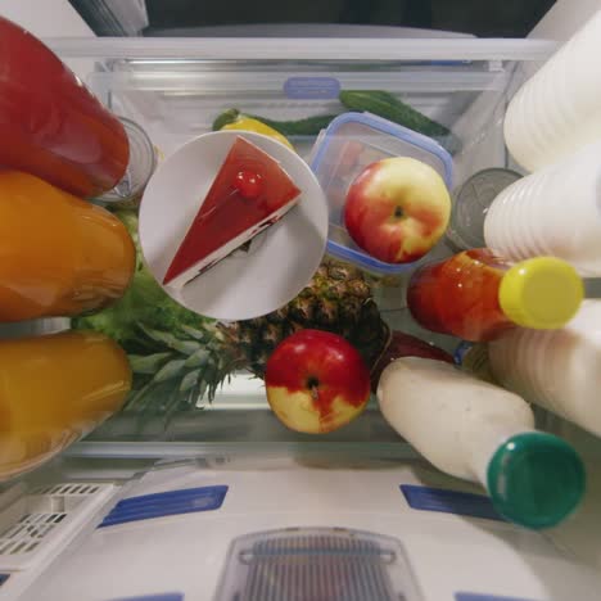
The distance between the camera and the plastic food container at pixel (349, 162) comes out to 28 in.
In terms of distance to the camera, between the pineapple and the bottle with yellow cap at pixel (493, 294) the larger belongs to the pineapple.
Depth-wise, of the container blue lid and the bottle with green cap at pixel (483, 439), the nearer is the bottle with green cap.
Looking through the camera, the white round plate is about 24 in away.
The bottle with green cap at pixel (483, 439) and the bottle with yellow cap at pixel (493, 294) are 4 in apart.
